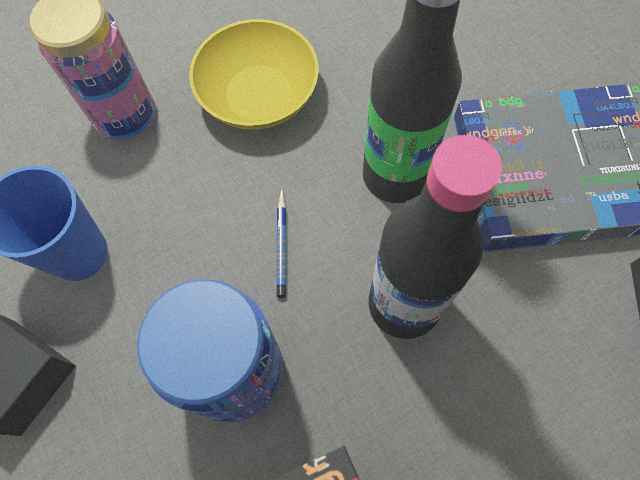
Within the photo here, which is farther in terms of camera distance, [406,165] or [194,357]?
[406,165]

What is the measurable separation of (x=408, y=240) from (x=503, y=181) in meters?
0.20

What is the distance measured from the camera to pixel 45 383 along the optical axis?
421mm

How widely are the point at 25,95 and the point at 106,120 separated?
0.402 ft

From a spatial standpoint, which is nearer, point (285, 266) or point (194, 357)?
point (194, 357)

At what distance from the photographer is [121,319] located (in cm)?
46.3

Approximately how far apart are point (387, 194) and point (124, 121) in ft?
0.78

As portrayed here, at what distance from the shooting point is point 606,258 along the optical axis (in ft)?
1.55

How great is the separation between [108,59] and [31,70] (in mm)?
178

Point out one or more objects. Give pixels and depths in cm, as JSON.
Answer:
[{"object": "cup", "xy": [41, 218], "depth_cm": 46.0}, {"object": "bowl", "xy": [254, 74], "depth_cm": 54.5}]

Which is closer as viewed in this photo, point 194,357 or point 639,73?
point 194,357

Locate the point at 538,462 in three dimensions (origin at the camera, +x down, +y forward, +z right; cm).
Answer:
(16.4, 41.6, 16.1)

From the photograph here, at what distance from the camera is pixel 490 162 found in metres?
0.25

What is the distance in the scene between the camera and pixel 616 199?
462mm

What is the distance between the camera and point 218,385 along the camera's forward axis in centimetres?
32.4

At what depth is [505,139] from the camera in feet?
1.59

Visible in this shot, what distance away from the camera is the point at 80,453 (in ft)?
1.40

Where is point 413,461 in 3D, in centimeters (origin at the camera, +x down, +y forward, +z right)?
(16.4, 41.8, 6.9)
